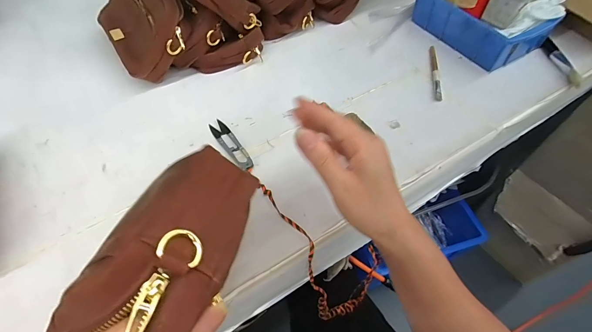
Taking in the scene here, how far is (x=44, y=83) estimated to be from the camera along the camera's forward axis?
1.744 feet

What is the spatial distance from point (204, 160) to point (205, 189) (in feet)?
0.08

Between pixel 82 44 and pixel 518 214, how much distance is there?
109.5cm

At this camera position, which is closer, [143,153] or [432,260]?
[432,260]

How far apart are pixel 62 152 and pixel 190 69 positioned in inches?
8.69

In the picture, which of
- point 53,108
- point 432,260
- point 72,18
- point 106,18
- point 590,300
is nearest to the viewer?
point 432,260

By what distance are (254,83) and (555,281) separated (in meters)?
1.06

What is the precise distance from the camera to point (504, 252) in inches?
40.52

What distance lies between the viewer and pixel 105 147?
0.45 m

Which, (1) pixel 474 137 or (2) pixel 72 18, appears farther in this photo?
(2) pixel 72 18

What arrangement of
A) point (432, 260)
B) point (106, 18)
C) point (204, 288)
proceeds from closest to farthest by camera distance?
point (204, 288) → point (432, 260) → point (106, 18)

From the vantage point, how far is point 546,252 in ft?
2.94

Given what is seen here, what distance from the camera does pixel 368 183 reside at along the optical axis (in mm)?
260

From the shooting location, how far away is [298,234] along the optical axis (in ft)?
1.21

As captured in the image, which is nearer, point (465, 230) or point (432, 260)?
point (432, 260)

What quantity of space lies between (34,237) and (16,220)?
3.8 centimetres

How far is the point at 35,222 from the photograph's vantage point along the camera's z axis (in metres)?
0.39

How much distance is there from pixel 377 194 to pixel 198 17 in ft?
1.28

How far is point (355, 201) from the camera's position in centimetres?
26.6

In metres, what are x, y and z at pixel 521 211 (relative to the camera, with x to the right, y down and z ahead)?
(0.610, 0.124, 0.902)

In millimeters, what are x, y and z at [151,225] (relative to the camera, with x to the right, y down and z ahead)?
(-78, 32, 179)

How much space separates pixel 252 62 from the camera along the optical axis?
0.55 m

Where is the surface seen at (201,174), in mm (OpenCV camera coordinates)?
(-58, 5, 205)
